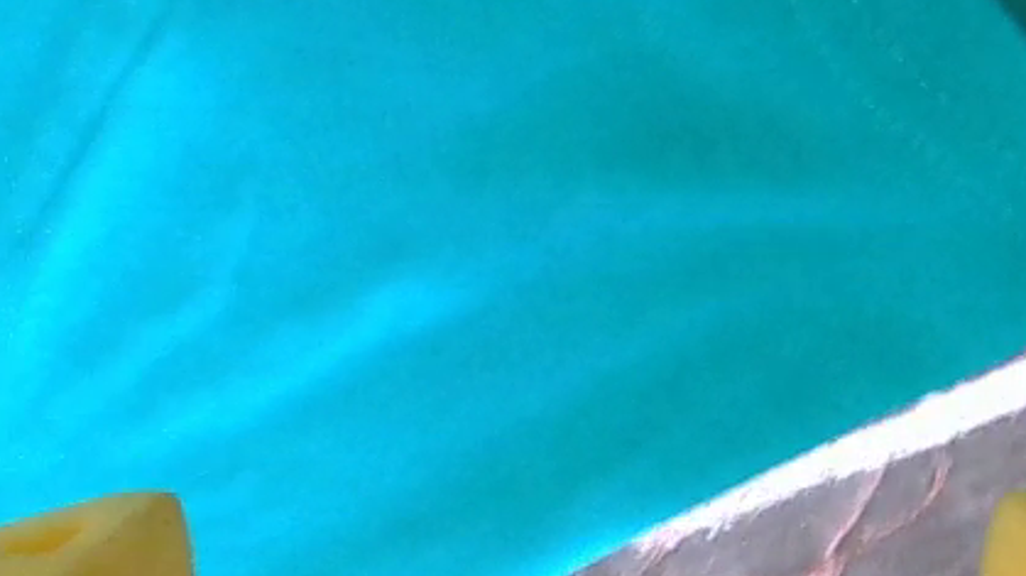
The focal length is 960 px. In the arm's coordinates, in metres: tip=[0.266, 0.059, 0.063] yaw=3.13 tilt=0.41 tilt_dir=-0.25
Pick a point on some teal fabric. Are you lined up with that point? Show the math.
Teal fabric: pixel (434, 79)
Where the gripper would land: (720, 310)
Offset right in the picture ~ -0.044 m
Offset up in the picture ~ 0.029 m
Picture right, in the arm's axes = (cos(yaw), sin(yaw)) = (cos(3.13), sin(3.13)) = (-1.000, 0.012)
Picture up, in the arm's axes = (-sin(yaw), cos(yaw)) = (-0.012, -1.000)
Move = offset right * picture right + offset up * picture up = -0.044 * (-1.000, 0.012) + 0.029 * (-0.012, -1.000) = (0.044, -0.030) m
Target = tip + move = (0.266, 0.059) + (0.044, -0.030) = (0.310, 0.029) m
Length of the move = sqrt(0.044**2 + (-0.030)**2) = 0.053 m
Lined up (within 0.02 m)? 0.053 >= 0.02, so no
